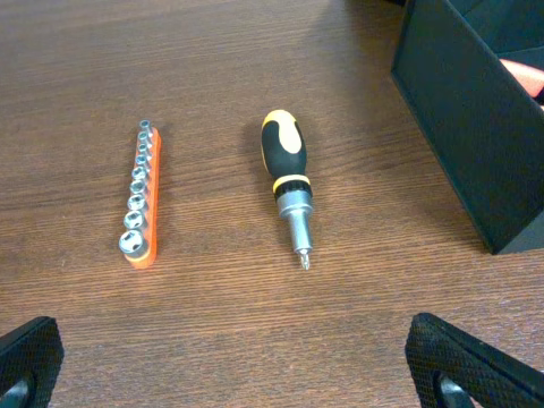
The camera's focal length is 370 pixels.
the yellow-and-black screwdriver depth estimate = 24.8 centimetres
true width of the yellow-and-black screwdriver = 2.3 centimetres
